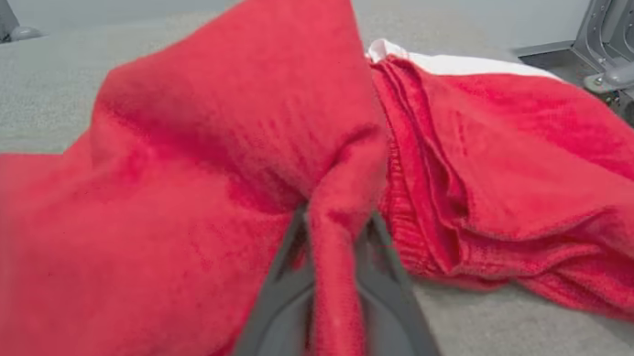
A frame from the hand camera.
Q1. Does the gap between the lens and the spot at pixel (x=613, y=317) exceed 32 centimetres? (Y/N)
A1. N.

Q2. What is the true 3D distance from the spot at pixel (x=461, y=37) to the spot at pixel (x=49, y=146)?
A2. 27.8 centimetres.

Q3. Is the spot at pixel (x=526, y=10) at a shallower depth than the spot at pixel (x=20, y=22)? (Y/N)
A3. N.

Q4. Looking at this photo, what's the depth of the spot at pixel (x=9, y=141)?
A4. 23.9 centimetres.

